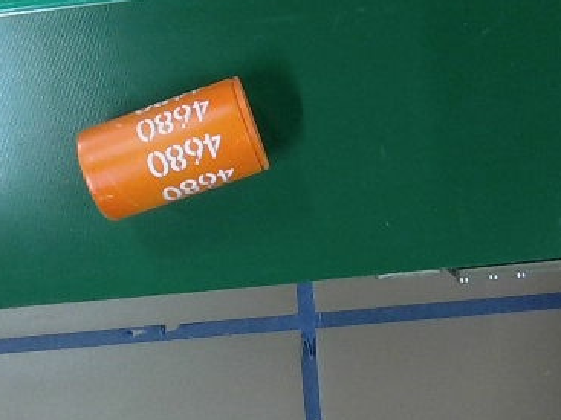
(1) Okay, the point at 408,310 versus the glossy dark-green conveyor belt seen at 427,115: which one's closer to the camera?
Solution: the glossy dark-green conveyor belt seen at 427,115
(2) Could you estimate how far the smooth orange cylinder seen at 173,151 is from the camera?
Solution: 316mm
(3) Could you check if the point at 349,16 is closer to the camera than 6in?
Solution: no
